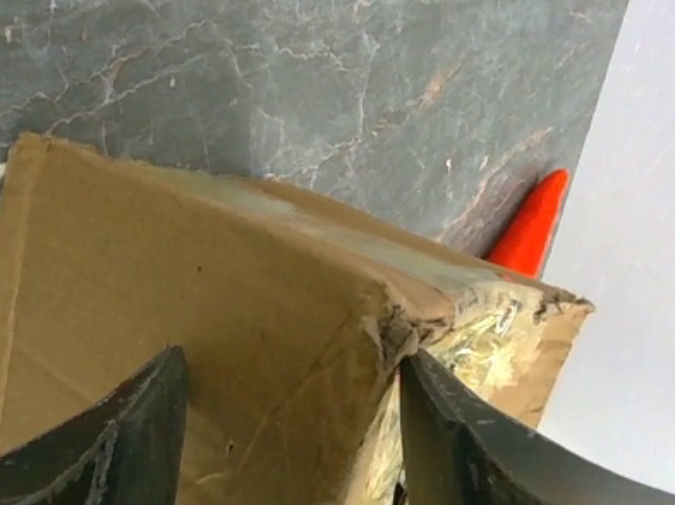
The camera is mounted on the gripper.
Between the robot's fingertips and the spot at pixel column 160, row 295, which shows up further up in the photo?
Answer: the spot at pixel column 160, row 295
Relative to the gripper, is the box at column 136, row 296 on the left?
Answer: yes
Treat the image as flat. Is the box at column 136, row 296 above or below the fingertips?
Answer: above
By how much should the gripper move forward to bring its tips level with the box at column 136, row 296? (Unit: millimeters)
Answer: around 23 millimeters
